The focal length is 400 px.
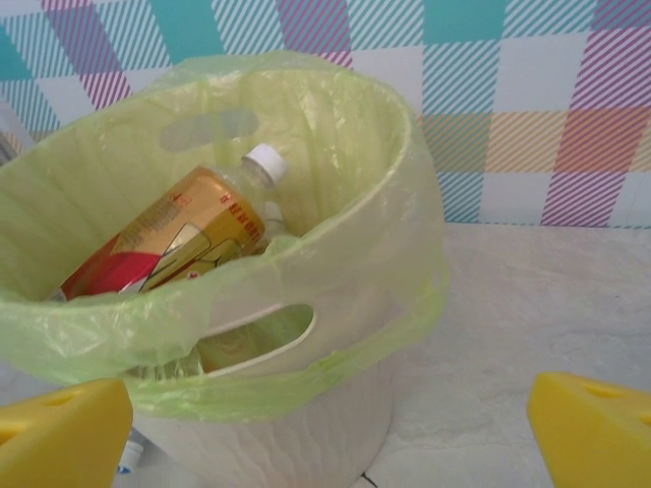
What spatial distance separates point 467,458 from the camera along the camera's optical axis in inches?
14.19

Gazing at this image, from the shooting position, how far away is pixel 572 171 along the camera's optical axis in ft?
1.744

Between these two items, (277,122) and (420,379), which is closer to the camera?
(277,122)

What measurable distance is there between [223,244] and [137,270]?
53 millimetres

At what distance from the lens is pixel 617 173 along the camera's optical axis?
519mm

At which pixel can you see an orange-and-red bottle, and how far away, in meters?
(174,235), 0.249 meters

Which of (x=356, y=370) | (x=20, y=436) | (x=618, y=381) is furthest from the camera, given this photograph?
(x=618, y=381)

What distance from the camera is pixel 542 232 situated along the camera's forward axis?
567mm

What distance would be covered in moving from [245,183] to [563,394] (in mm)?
231

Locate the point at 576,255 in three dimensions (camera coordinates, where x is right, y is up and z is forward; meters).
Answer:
(0.338, -0.014, 0.524)

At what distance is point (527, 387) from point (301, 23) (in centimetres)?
48.8

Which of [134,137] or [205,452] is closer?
[205,452]

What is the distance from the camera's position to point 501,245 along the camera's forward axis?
0.557m

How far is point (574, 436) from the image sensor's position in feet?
0.254

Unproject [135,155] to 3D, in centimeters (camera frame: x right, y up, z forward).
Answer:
(-15.6, 7.6, 33.6)

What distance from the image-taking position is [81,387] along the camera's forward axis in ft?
0.275

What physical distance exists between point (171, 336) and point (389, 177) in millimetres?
111

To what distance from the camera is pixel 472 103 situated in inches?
19.91
